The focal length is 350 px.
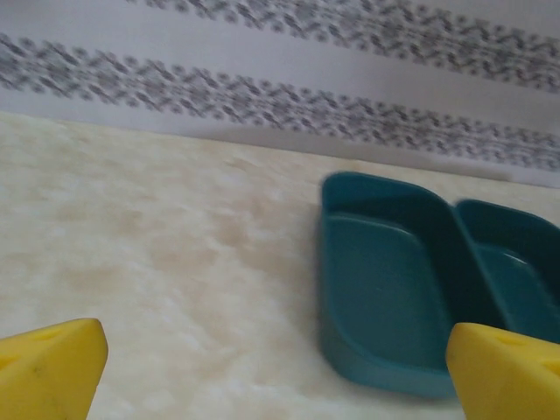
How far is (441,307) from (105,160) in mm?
437

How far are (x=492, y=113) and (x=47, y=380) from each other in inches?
25.80

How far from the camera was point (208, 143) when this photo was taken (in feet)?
1.70

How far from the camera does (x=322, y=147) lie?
0.56m

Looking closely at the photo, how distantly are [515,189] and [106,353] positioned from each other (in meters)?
0.74

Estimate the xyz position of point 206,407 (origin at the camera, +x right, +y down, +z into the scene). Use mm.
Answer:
(-50, 145, 254)

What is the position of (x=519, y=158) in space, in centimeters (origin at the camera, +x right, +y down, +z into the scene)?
(44.5, -9.8, 61.8)

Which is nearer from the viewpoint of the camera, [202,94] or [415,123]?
[202,94]

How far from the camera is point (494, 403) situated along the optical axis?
0.249ft

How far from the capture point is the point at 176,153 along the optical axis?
0.48 metres

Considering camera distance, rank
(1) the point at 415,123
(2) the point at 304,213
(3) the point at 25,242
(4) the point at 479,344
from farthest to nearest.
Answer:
(1) the point at 415,123 → (2) the point at 304,213 → (3) the point at 25,242 → (4) the point at 479,344

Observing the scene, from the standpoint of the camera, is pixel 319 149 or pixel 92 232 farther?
pixel 319 149

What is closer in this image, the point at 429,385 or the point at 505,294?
the point at 429,385

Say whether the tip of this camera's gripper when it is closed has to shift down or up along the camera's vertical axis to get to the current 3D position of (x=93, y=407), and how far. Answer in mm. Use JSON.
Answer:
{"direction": "down", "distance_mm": 102}

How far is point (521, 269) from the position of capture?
451mm

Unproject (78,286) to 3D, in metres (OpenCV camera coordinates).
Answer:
(-0.174, 0.065, 0.303)

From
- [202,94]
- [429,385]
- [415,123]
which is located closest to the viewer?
[429,385]

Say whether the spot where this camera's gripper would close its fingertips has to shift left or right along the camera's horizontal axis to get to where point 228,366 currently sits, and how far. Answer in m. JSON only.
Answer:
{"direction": "left", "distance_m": 0.038}

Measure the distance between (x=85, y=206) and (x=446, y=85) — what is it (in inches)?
20.46

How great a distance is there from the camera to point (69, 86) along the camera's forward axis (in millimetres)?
455

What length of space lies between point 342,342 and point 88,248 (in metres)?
0.25

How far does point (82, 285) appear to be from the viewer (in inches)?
11.99

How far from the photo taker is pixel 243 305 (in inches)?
12.82

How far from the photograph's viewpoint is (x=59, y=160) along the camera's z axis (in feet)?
1.38

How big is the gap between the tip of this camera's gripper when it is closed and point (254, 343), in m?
0.22

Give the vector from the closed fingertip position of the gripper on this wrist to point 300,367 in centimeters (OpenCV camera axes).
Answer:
(2.2, 9.7, 19.9)

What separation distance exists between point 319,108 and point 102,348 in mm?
479
